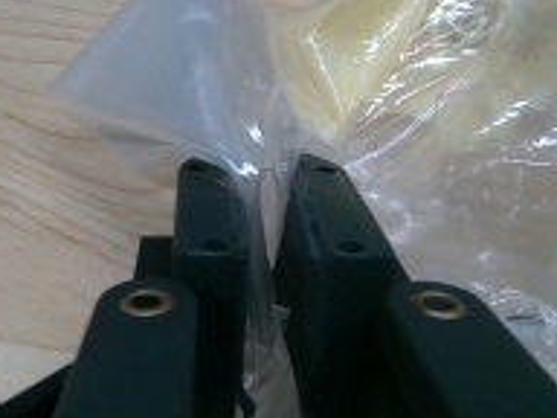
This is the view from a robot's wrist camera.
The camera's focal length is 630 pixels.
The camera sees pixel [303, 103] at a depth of 12.1 centimetres.
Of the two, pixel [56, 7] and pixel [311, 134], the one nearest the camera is pixel [311, 134].
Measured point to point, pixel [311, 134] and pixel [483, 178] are 2.9 centimetres apart.
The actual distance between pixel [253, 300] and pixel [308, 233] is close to 1.4 centimetres.
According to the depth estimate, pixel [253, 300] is 9.1 centimetres from the camera.
